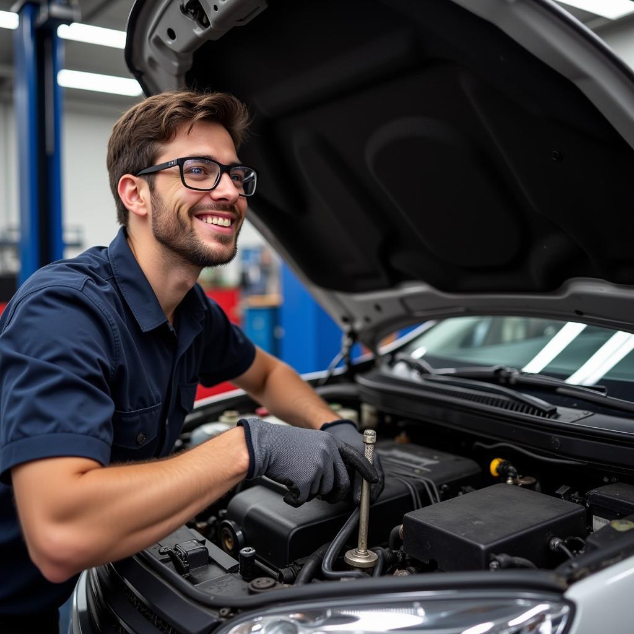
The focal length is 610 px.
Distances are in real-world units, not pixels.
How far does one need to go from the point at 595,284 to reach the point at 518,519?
0.69m

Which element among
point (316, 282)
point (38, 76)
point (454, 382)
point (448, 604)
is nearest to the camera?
point (448, 604)

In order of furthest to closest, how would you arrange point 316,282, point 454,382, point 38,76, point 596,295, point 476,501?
point 38,76
point 316,282
point 454,382
point 596,295
point 476,501

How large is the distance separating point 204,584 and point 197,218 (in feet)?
2.69

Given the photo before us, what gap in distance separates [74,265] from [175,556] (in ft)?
2.21

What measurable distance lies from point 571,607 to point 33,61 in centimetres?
368

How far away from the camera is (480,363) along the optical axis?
6.76 feet

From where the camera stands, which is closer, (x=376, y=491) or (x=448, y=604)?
(x=448, y=604)

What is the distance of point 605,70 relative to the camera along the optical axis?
3.41 feet

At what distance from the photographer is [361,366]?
2482mm

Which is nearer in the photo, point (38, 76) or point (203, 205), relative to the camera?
point (203, 205)

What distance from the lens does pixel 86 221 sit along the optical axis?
34.7ft

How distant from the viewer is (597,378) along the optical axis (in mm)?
1677

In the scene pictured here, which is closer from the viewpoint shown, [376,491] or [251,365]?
[376,491]

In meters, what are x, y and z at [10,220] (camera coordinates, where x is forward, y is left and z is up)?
(10.08, 5.09, 1.60)

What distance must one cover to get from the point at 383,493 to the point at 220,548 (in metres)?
0.40

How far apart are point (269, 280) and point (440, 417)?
25.9 ft

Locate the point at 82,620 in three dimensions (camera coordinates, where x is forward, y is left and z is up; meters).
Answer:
(1.28, 0.49, -0.64)

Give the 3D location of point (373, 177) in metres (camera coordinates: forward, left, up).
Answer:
(1.72, -0.16, 0.40)

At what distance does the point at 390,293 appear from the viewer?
2.15m

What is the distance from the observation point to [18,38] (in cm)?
347

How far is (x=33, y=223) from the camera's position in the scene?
11.2ft

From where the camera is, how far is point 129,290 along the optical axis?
1.43 meters
